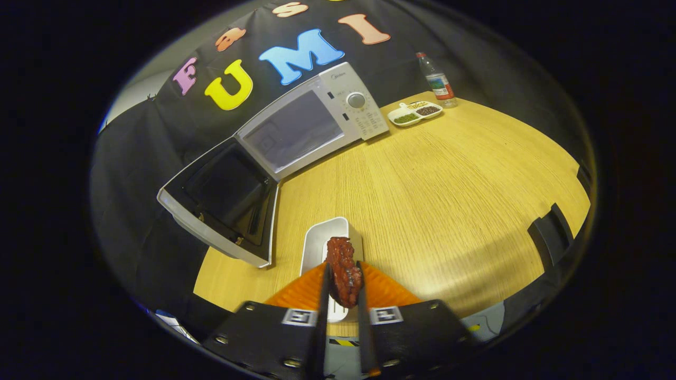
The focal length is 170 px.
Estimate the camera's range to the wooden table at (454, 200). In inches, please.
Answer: The depth of the wooden table at (454, 200) is 7.9 inches.
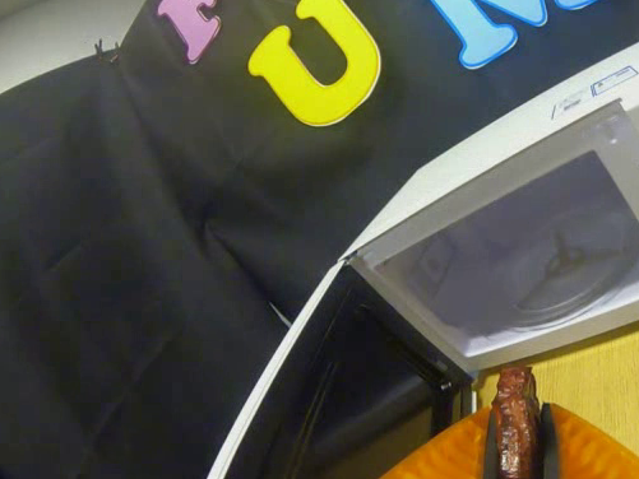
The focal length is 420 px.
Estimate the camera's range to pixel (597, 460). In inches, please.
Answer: The depth of pixel (597, 460) is 3.1 inches.
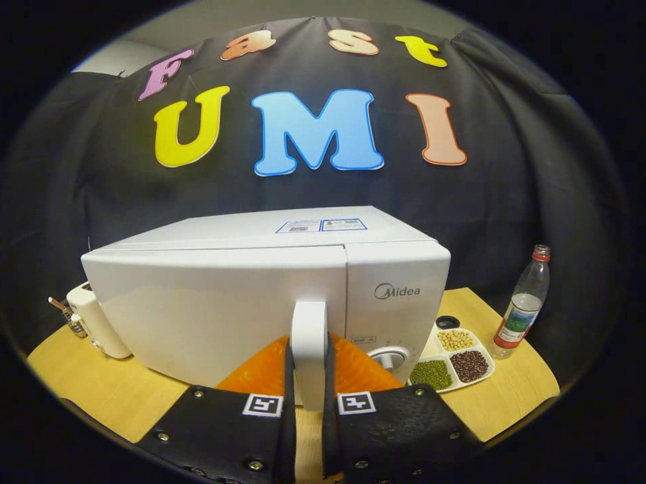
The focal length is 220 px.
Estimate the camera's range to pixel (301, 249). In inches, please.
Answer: The depth of pixel (301, 249) is 5.0 inches.
